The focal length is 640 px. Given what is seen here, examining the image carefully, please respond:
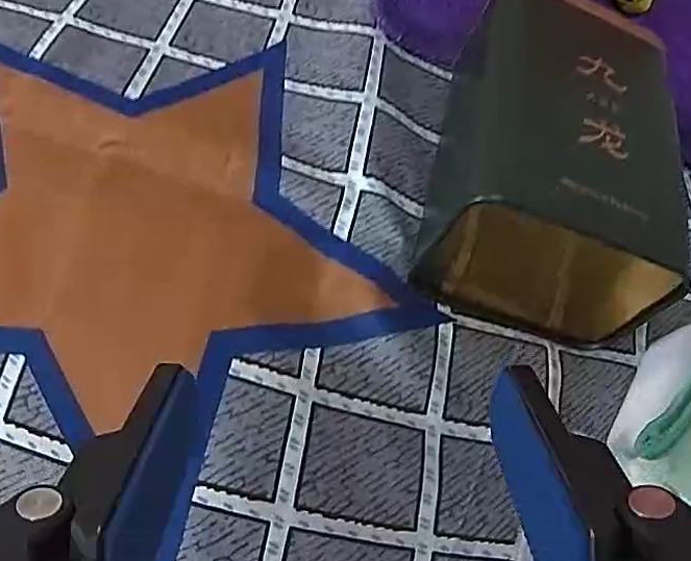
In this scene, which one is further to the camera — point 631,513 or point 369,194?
point 369,194

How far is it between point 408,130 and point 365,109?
1.9cm

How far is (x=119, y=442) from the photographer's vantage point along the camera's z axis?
0.299ft

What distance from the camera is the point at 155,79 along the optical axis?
0.222 meters

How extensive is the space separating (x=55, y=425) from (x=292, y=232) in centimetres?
9.8

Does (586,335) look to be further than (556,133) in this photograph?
Yes

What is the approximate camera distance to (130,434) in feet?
0.306

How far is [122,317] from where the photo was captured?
0.599 ft

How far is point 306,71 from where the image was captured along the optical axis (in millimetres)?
245

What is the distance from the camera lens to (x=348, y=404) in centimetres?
19.3

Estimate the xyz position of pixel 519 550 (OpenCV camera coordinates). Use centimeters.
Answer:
(5.3, 8.4, 18.1)

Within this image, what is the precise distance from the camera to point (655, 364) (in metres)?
0.216

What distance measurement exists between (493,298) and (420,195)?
50 mm

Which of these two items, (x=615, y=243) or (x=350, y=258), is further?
(x=350, y=258)

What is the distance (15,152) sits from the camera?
193 millimetres

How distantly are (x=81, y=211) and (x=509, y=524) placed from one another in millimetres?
167

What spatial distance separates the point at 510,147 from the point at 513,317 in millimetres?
68

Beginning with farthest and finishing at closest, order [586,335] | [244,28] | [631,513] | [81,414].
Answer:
[244,28] → [586,335] → [81,414] → [631,513]

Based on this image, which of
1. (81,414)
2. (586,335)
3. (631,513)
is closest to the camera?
(631,513)

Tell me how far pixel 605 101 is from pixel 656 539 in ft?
0.534

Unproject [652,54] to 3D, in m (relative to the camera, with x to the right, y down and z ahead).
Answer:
(0.122, -0.087, 0.221)

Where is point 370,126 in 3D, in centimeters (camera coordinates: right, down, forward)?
(0.9, -5.8, 23.6)

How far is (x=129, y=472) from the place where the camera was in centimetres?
8.5
